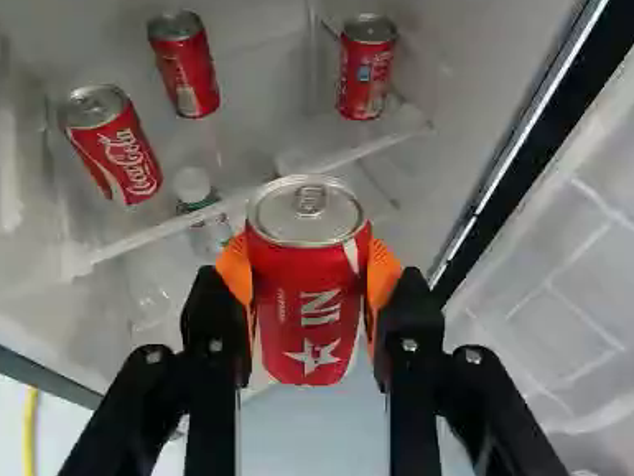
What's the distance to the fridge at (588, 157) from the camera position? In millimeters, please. 246 mm
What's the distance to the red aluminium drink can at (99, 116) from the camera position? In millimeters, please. 306 mm
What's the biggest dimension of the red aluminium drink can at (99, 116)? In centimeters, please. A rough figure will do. 11 cm
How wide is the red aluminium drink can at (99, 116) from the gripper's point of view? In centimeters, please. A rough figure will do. 5 cm
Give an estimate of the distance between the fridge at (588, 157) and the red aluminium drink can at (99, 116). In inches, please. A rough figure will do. 14 in
